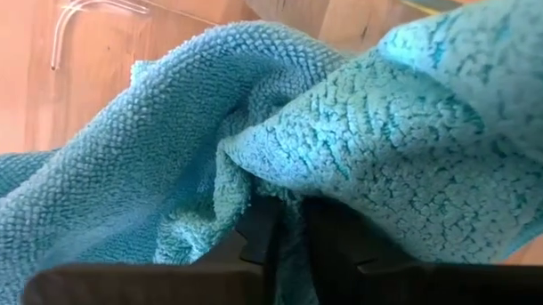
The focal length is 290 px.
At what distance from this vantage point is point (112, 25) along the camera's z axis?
0.443ft

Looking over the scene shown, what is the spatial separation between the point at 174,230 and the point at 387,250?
0.077 m

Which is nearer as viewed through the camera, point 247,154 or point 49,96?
point 247,154

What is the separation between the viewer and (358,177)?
7.7 centimetres

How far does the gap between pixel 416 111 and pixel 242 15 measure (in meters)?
0.095

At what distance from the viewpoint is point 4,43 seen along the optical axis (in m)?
0.139

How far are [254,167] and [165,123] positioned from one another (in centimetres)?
3.3

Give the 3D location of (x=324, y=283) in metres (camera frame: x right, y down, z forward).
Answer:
(0.015, 0.037, 0.080)

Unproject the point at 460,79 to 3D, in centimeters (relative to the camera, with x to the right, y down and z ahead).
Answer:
(4.1, -1.6, 6.3)

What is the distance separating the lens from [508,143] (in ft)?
0.216

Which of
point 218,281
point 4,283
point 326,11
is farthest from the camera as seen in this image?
point 326,11

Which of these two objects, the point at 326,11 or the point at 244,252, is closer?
the point at 244,252

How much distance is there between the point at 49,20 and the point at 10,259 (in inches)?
4.39

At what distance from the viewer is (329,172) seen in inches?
3.10

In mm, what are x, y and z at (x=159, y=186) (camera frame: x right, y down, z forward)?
(-41, 12, 105)

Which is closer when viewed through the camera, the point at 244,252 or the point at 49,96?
the point at 244,252

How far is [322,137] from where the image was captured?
0.255ft

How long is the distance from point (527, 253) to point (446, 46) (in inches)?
6.32

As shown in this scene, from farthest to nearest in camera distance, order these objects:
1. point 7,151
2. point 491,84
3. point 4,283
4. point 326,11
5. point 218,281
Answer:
point 7,151
point 326,11
point 4,283
point 491,84
point 218,281

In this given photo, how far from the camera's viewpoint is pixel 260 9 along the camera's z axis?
0.429ft

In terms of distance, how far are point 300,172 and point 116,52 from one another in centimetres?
11.4

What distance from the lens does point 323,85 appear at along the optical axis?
82 mm

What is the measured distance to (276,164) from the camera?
3.42 inches
